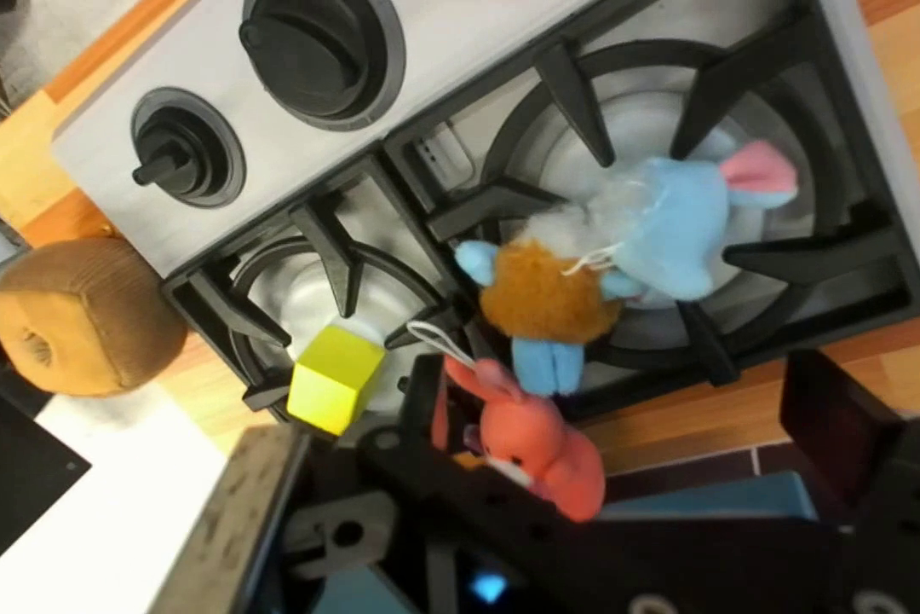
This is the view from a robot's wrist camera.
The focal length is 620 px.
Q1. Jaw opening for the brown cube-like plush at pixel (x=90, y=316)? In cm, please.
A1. My estimate is 7.4 cm.

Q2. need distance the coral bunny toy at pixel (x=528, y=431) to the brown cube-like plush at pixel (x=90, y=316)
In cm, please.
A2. It's about 19.0 cm.

